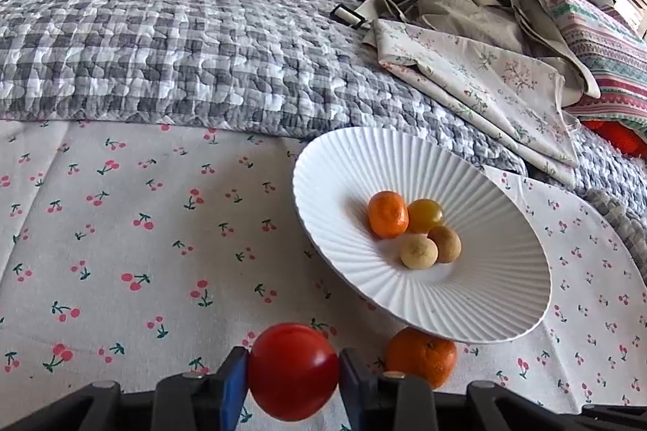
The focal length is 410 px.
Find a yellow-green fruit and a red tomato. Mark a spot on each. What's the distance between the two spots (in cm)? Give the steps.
Yellow-green fruit: pixel (448, 244), depth: about 29.3 cm
Red tomato: pixel (292, 366), depth: about 13.7 cm
Difference in the image plane: about 12.6 cm
Depth difference = 29.3 - 13.7 = 15.6 cm
Total distance = sqrt(difference in the image plane^2 + depth difference^2) = sqrt(12.6^2 + 15.6^2) = 20.1 cm
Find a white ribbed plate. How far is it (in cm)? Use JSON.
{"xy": [491, 296], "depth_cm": 27.4}
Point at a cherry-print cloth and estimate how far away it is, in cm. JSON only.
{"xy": [31, 261], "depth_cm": 22.1}
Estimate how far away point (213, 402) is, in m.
0.098
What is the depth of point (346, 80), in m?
0.380
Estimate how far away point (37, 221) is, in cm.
24.0
